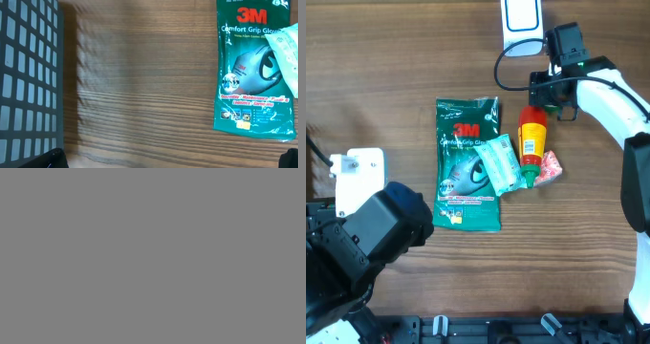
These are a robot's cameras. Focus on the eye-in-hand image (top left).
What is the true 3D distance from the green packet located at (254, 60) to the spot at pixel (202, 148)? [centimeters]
approx. 17.9 cm
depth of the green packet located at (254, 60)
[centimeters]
approx. 37.6 cm
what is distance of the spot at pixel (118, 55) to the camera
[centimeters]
approx. 44.6 cm
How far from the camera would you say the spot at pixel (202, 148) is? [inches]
approx. 14.9 in
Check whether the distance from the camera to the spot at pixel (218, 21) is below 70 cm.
yep
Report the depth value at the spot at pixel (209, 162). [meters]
approx. 0.372 m
